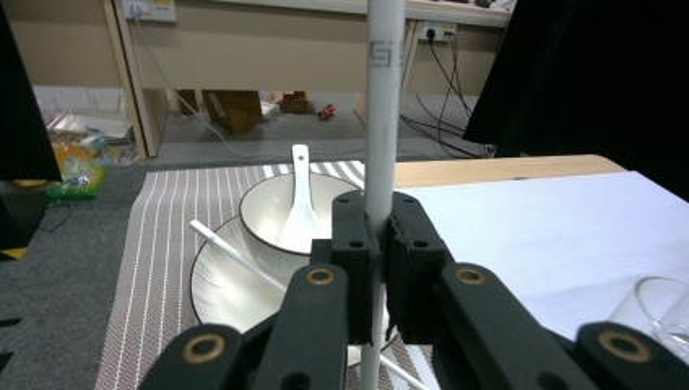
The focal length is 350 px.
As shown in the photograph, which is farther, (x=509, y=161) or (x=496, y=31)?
(x=496, y=31)

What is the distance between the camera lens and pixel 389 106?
0.081 metres

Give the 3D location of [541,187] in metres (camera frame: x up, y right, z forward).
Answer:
(0.012, 0.291, 0.514)

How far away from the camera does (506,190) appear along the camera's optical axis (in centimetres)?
49.3

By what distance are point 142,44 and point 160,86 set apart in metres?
0.175

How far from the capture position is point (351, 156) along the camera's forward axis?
6.132ft

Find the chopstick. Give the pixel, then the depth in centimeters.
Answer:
(382, 98), 8.0 centimeters

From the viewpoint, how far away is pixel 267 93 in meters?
2.273

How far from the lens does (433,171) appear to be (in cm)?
55.3

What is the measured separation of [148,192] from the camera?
16.58 inches

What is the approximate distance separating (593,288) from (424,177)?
0.825 ft

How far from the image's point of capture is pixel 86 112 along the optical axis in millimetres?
1741

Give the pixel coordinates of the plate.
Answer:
(218, 281)

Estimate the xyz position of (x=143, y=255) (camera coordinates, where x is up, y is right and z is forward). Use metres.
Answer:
(-0.056, -0.185, 0.325)

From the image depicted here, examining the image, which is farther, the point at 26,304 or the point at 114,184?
the point at 114,184

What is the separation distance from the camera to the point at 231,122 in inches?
73.20

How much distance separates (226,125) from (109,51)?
66.0 cm

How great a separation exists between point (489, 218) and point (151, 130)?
159.5 cm

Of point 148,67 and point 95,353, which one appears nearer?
point 95,353
